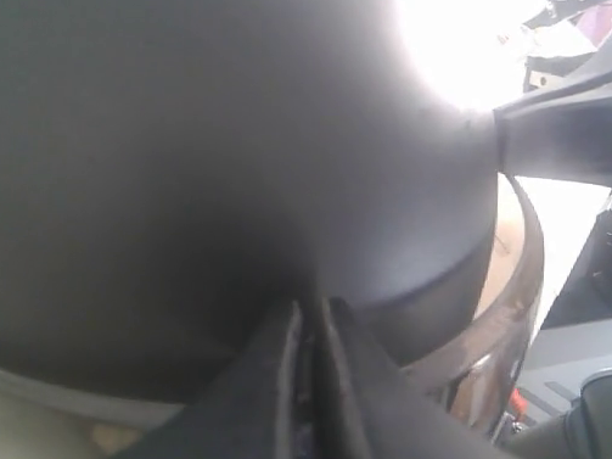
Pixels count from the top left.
i need the depth for the surface at (x=23, y=246)
Answer: I'd say 0.110 m.
How much distance separates the camera from the surface at (x=24, y=110)?
Answer: The depth is 0.104 m.
In this photo, does the surface at (x=288, y=6) lie less than 0.25 m from the point the shot was taken from?
Answer: Yes.
what depth is the surface at (x=211, y=48) at
Answer: Roughly 0.109 m from the viewpoint.
Give me the depth of the surface at (x=133, y=124).
Answer: That's 0.107 m.
Guess how far the surface at (x=220, y=113) is from the lens.
Answer: I'd estimate 0.112 m.
Next, the distance between the surface at (x=211, y=48) and the surface at (x=23, y=246).
Answer: Just about 0.049 m.
